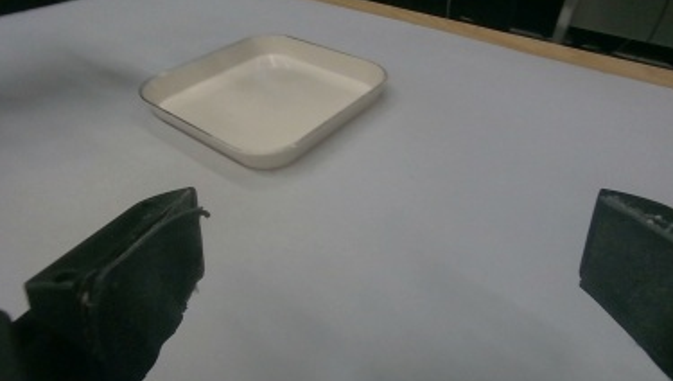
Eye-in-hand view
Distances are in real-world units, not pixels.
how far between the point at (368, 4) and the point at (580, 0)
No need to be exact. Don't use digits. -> one hundred thirty-one centimetres
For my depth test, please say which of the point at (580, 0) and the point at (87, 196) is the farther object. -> the point at (580, 0)
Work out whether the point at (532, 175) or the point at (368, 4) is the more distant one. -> the point at (368, 4)
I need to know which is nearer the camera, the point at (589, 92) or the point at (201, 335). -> the point at (201, 335)
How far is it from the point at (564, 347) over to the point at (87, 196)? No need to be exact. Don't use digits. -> twenty-six centimetres
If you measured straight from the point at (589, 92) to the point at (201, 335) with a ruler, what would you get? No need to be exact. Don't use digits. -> thirty-four centimetres
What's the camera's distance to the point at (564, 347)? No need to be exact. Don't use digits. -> sixteen centimetres
